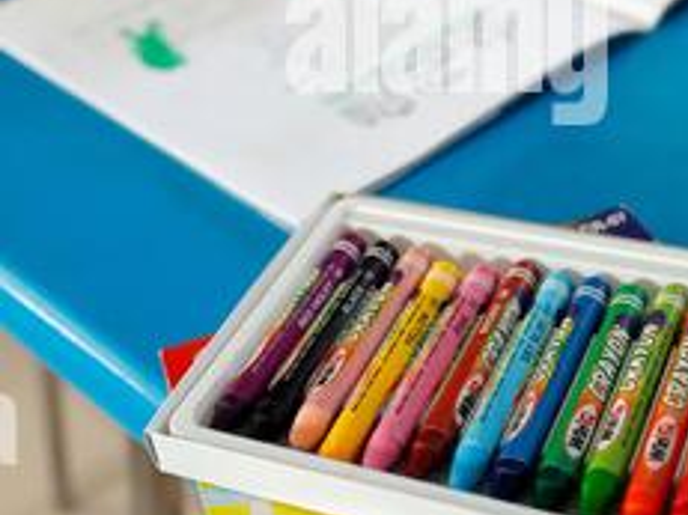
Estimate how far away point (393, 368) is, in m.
0.334
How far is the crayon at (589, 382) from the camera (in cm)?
31.6
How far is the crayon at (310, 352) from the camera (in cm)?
34.2
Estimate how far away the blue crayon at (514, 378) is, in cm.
32.4
